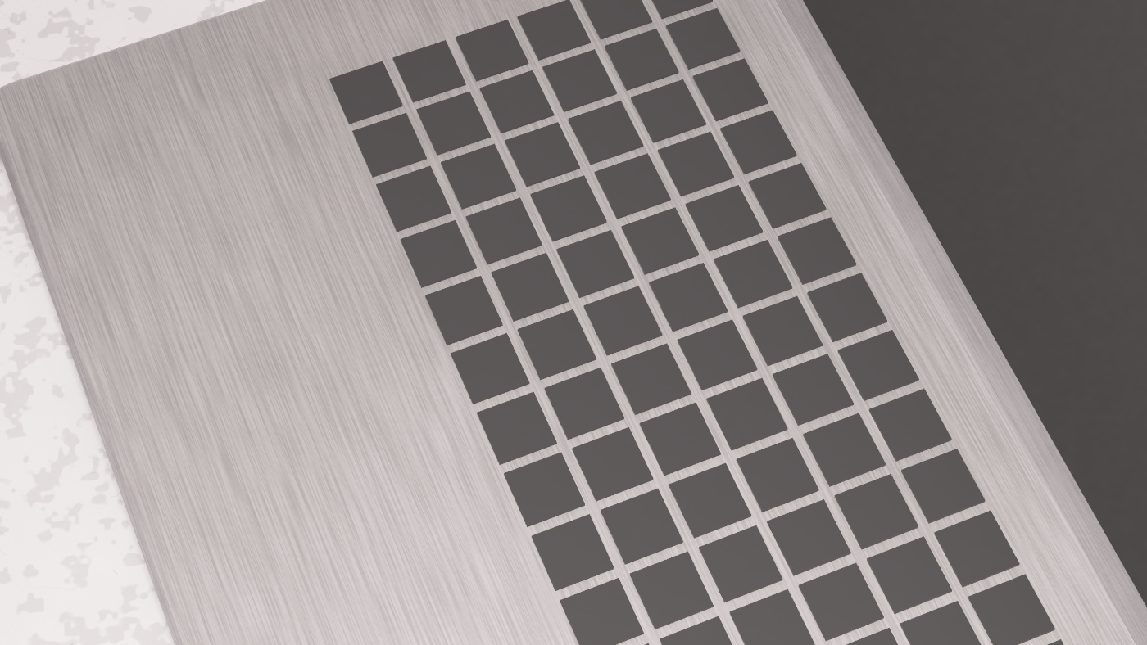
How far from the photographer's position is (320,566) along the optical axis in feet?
2.031

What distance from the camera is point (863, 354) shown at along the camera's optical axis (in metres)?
0.648

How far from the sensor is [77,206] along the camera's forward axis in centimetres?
67.1

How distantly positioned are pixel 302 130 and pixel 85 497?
120 millimetres

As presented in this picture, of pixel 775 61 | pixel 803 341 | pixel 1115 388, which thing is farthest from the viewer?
pixel 775 61

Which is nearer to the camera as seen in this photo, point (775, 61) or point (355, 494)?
point (355, 494)

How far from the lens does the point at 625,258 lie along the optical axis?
663 millimetres

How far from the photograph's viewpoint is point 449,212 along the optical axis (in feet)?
2.196

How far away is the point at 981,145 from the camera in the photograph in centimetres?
64.0

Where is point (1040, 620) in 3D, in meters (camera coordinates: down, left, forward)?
(0.074, -0.116, 0.611)

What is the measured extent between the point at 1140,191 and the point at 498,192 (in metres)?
0.175

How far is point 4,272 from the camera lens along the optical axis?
0.675m

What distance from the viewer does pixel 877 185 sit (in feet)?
2.215

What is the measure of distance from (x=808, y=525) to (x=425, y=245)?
130 mm

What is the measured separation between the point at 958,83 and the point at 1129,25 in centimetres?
6.1

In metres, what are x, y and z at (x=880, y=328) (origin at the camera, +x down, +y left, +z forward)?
(0.002, -0.082, 0.653)

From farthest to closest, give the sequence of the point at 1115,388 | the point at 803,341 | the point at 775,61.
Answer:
the point at 775,61 → the point at 803,341 → the point at 1115,388

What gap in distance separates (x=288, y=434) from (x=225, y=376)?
24mm

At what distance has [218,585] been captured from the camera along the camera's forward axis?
61.7 centimetres

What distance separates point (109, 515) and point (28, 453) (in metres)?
0.029

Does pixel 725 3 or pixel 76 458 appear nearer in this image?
pixel 76 458

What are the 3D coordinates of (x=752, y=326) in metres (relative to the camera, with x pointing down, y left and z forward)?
(0.001, -0.048, 0.652)
